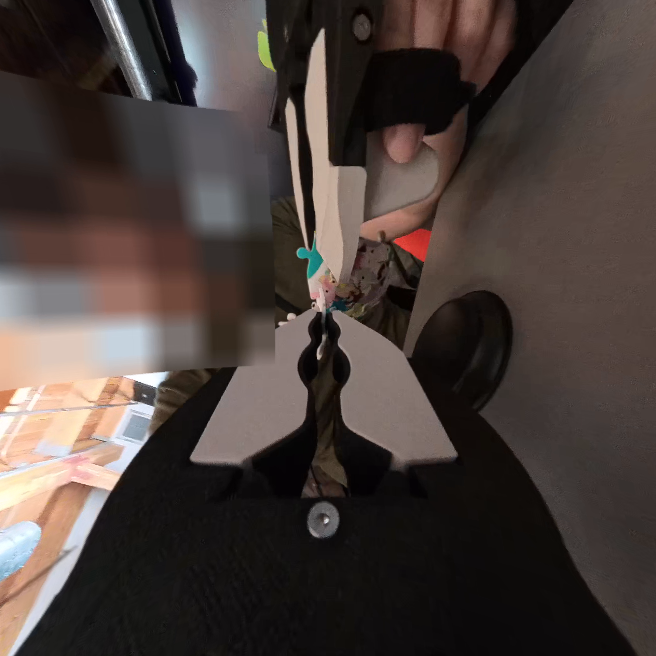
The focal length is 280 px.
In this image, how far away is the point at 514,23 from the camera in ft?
0.38

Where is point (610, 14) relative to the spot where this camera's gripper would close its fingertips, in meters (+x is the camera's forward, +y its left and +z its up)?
(0.012, -0.162, 0.172)

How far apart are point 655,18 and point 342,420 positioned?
0.23 m

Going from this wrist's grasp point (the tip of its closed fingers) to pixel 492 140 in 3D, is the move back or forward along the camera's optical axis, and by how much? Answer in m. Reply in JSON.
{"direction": "forward", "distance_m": 0.097}

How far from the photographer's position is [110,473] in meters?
3.56

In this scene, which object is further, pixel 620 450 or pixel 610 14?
pixel 610 14

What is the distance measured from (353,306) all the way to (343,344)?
68mm

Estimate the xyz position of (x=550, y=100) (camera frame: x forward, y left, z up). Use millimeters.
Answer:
(181, -147, 150)

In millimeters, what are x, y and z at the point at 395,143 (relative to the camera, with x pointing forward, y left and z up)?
(113, -28, 76)

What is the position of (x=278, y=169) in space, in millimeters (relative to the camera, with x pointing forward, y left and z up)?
(1332, 239, 765)

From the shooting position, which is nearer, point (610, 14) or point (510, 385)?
point (510, 385)

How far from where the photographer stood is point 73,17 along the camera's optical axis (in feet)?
7.31

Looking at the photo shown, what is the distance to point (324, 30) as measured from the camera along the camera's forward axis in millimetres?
89

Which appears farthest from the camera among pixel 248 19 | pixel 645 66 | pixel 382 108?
pixel 248 19

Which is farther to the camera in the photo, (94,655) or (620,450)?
(620,450)

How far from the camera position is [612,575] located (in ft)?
0.25

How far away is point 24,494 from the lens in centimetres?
272.0

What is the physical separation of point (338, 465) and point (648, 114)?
0.48 m

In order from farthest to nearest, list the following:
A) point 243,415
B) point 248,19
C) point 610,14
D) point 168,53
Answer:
point 168,53
point 248,19
point 610,14
point 243,415

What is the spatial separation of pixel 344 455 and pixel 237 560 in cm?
3.4

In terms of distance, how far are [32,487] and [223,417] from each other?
434.5cm

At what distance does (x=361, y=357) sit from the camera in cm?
9.6

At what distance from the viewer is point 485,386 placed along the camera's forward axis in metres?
0.14

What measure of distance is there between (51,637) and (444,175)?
0.37m

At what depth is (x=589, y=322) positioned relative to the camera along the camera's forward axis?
107mm

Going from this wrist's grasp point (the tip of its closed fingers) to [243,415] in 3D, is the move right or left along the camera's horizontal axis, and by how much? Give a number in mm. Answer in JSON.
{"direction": "left", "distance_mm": 22}

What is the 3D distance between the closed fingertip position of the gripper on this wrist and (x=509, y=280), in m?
0.11
